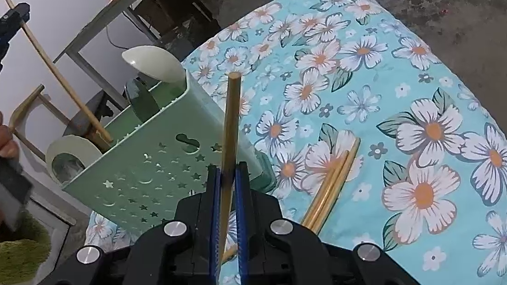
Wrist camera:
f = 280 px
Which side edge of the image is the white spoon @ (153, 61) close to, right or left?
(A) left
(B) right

A

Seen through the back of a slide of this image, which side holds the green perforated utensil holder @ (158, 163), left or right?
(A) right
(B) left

A

